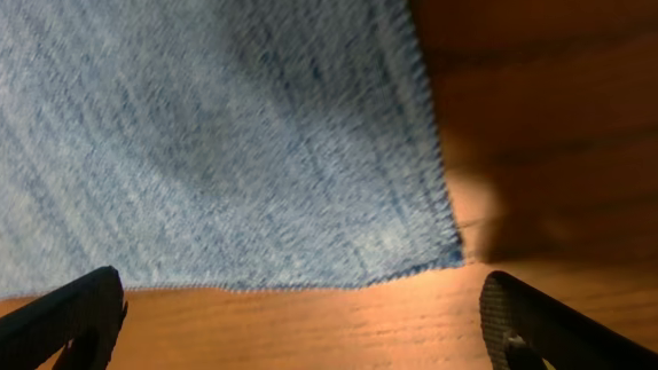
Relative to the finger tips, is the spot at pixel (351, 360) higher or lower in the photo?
lower
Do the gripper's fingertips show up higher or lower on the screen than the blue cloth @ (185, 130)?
lower
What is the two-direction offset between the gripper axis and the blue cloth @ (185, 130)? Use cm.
3.4 left; 3.3 up
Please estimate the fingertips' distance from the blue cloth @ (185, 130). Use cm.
5.9
